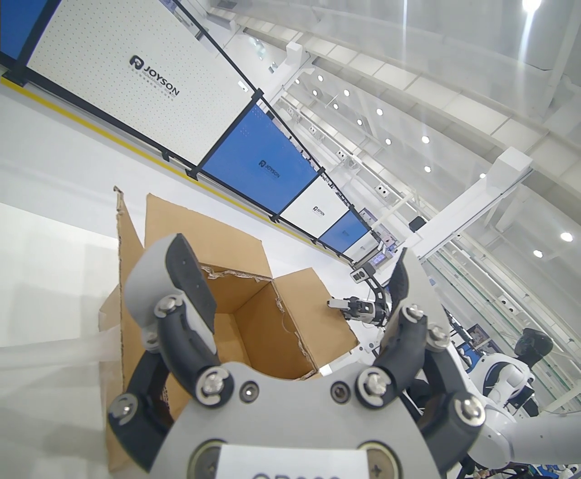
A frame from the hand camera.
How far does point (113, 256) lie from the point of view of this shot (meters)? approximately 0.44 m
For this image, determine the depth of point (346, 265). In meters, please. approximately 5.99 m
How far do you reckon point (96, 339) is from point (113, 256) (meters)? approximately 0.18 m
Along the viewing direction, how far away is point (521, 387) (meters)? approximately 1.24 m
